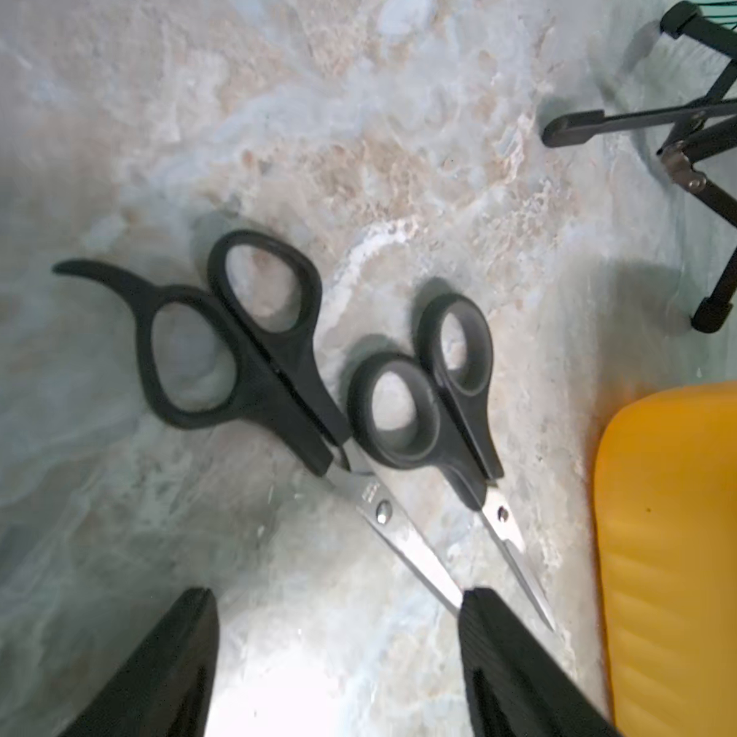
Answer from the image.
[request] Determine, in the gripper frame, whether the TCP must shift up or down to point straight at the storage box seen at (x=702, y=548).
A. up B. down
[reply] B. down
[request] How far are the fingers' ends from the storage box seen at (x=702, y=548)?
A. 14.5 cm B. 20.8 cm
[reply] A. 14.5 cm
